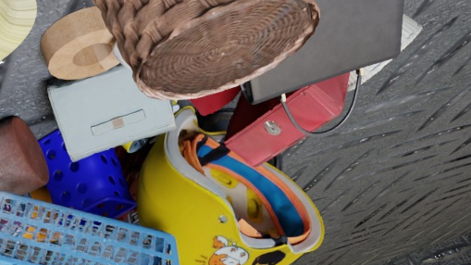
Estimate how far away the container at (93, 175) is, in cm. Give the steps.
Opposite edges: (39, 140), (135, 207)
Real span ≈ 14.8 cm
Apparent span = √((135 - 39)² + (207 - 140)²) = 117 px
Focal length ≈ 850 px
Depth = focal length × real span / apparent span = 850 × 14.8 / 117 = 107.5 cm
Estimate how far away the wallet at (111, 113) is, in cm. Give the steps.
Opposite edges: (63, 137), (172, 102)
Real span ≈ 12.6 cm
Apparent span = √((172 - 63)² + (137 - 102)²) = 114 px
Depth = focal length × real span / apparent span = 850 × 12.6 / 114 = 93.9 cm
